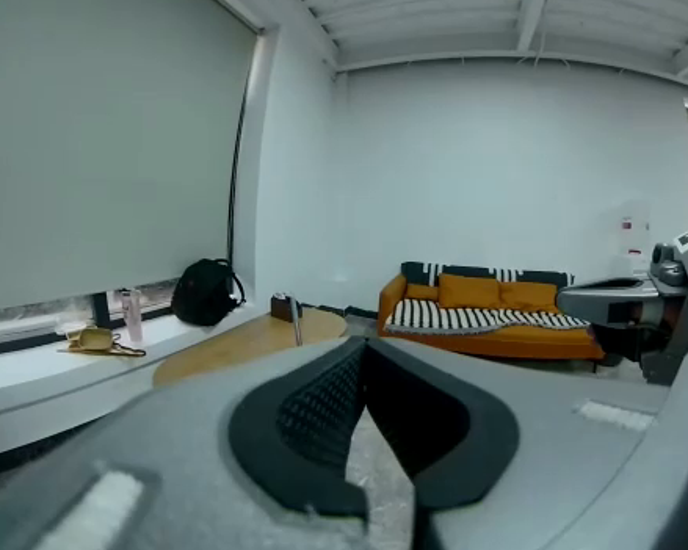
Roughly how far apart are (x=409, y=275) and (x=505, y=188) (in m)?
1.18

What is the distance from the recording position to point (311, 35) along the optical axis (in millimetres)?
1413

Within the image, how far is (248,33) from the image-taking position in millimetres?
1178

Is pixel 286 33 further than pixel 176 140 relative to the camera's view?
Yes

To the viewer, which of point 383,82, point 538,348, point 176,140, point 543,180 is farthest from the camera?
point 383,82

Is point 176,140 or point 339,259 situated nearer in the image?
point 176,140

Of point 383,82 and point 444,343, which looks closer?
point 444,343

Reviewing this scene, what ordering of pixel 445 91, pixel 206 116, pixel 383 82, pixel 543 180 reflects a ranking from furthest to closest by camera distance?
1. pixel 383 82
2. pixel 445 91
3. pixel 543 180
4. pixel 206 116

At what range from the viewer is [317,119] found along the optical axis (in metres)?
1.93

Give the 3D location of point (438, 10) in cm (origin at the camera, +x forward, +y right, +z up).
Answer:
(110.8, 76.5, 214.4)

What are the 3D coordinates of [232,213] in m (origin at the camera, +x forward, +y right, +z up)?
(1.634, -0.828, 0.426)

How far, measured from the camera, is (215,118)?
1.27 meters

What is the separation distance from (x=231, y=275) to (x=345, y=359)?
153.2 cm

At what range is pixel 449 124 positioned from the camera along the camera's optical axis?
70.46 inches

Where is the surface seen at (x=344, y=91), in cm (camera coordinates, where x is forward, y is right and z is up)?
(207.4, -2.6, 195.8)

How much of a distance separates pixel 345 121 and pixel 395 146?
644mm

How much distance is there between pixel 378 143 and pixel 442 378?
2.44m

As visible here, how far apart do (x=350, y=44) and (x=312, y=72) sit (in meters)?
0.61

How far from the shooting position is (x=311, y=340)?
117.0cm

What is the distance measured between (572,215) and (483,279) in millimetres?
1024

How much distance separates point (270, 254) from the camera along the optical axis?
174.8 cm

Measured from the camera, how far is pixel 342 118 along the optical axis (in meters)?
2.16

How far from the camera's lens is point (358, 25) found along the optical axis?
1433 mm
